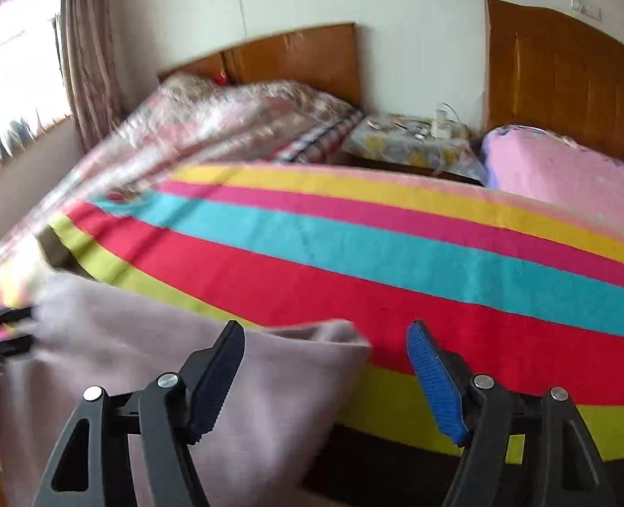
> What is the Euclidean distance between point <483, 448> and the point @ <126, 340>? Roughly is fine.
Going straight from point <483, 448> to the point @ <126, 340> covers 19 centimetres.
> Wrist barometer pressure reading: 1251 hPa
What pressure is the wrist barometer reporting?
1251 hPa
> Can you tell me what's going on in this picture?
A robot gripper is in a bedroom over a brightly striped cover, with a mauve cloth in front of it and beds with wooden headboards behind.
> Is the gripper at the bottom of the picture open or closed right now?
It's open.
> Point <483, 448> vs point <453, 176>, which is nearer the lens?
Of point <483, 448> and point <453, 176>, nearest the camera position is point <483, 448>.
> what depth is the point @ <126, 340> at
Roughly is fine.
The point @ <126, 340> has a depth from the camera of 14 centimetres.
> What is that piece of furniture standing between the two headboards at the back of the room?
It is a bedside table with a patterned cover and a few small items on top.
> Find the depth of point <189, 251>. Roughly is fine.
From where the picture was taken, point <189, 251> is about 28 centimetres away.
